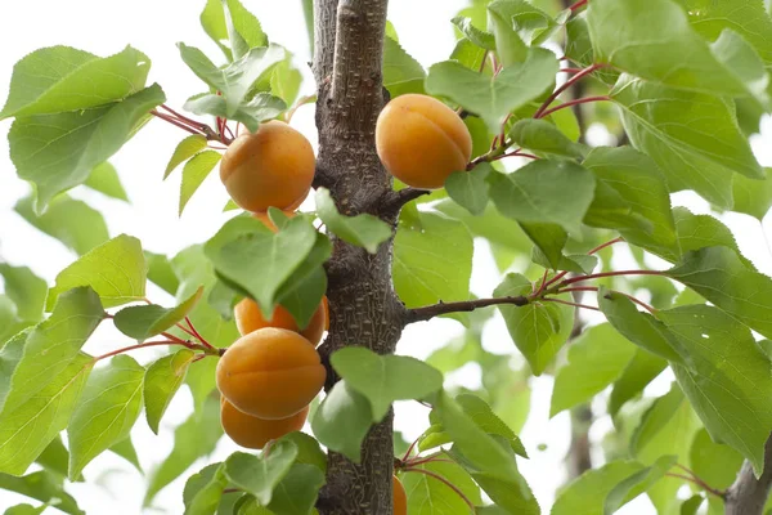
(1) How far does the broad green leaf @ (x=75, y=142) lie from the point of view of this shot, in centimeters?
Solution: 60.4 centimeters
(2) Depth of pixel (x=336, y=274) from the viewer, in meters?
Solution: 0.636 meters
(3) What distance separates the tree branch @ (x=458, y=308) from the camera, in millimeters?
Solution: 662 millimeters
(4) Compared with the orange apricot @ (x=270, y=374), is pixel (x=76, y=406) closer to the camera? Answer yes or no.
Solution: No
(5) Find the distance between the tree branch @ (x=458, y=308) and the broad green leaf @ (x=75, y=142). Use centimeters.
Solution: 19.1 centimeters
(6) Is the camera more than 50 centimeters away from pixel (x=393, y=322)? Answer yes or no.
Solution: Yes
